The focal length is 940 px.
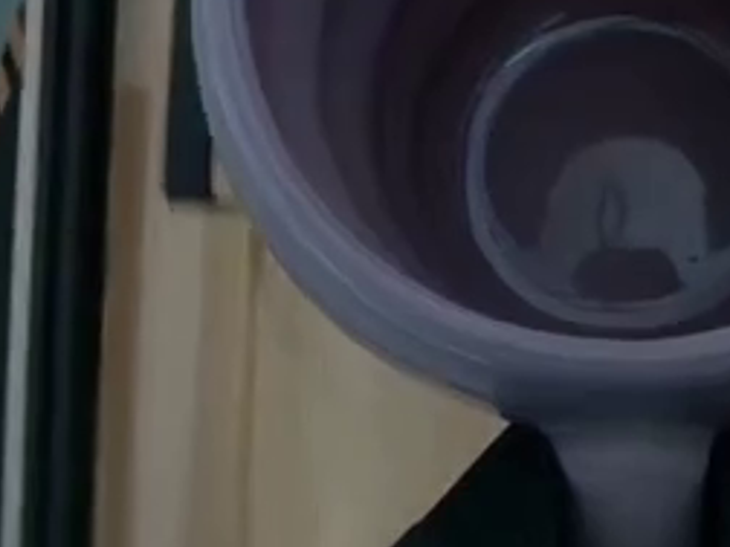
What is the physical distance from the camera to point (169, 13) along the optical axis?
15.68 inches

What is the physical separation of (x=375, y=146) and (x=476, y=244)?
0.028 meters

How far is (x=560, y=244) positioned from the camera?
135 mm

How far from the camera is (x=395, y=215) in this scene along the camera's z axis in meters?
0.118

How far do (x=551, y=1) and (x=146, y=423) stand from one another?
0.303 metres

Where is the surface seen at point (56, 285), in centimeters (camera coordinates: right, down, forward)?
(-11.6, 0.5, 39.0)

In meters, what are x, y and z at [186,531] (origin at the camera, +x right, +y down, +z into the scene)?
(-0.068, 0.102, 0.388)

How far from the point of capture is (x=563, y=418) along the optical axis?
0.079m

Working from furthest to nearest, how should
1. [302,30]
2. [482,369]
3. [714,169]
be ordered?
[714,169] → [302,30] → [482,369]

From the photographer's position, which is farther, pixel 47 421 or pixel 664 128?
pixel 47 421

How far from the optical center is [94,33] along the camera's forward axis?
15.65 inches

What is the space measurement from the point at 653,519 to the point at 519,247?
0.063 metres

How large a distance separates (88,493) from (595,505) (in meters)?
0.351

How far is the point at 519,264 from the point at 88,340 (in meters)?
0.291

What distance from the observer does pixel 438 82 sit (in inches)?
5.14

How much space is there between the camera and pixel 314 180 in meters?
0.082

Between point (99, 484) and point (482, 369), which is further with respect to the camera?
point (99, 484)

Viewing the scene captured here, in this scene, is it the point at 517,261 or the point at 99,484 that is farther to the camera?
the point at 99,484

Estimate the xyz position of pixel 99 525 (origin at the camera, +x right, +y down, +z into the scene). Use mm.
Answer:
(-104, 102, 400)

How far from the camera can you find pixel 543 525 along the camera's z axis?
0.242 feet

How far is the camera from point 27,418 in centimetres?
39.4

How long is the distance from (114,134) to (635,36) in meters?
0.305

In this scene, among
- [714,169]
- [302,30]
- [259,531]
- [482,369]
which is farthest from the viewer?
[259,531]
